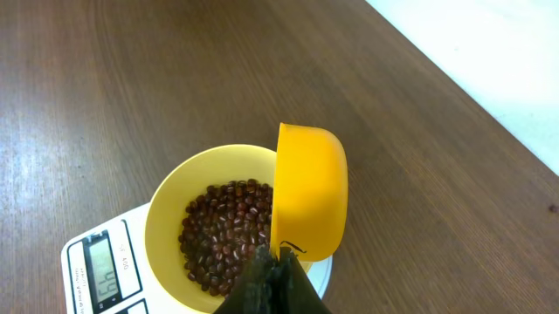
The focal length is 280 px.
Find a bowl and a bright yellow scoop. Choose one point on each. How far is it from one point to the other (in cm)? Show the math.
Bowl: at (228, 162), depth ≈ 23.2 cm
Bright yellow scoop: at (309, 213), depth ≈ 10.7 cm
Offset in the image plane ≈ 5.5 cm
Depth offset = 23.2 - 10.7 = 12.5 cm
Total distance = √(offset in the image plane² + depth offset²) = √(5.5² + 12.5²) = 13.7 cm
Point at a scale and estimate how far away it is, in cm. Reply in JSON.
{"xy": [111, 283], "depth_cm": 23.2}
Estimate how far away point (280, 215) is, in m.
0.106
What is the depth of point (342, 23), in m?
0.442
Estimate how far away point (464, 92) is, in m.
0.369
